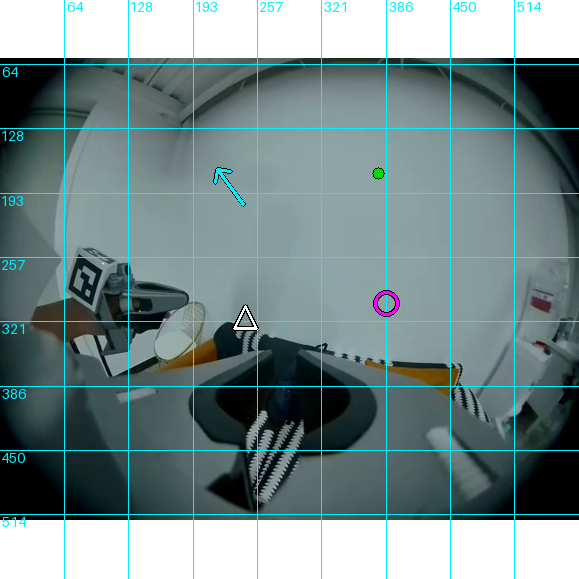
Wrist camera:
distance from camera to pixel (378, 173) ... 450 mm
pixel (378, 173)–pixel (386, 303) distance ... 606 mm
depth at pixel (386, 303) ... 556 mm
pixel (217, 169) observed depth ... 714 mm
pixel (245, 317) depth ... 816 mm
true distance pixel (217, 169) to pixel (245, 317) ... 1045 mm
